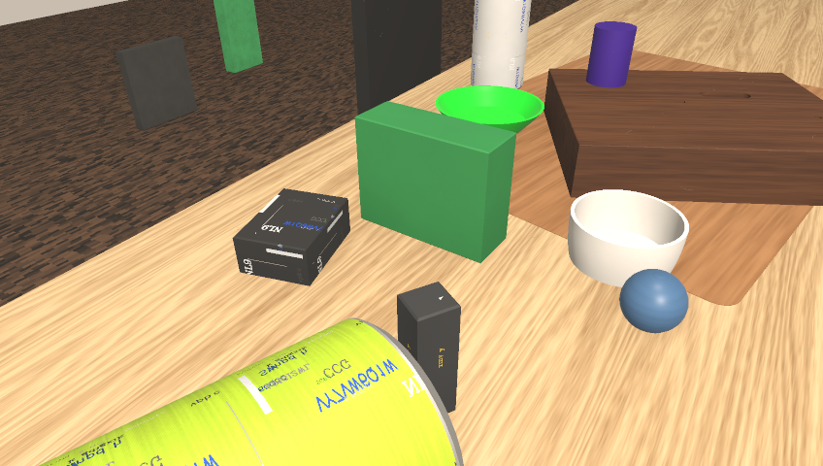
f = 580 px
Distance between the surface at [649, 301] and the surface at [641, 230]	9.5 centimetres
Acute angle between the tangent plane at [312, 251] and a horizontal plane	89 degrees
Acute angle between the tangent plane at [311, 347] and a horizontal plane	22 degrees
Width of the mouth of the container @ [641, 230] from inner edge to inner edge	5.9 centimetres
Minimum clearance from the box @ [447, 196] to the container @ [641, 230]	3.5 centimetres
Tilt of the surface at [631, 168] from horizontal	90 degrees
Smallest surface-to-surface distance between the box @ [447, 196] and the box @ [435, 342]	9.5 centimetres
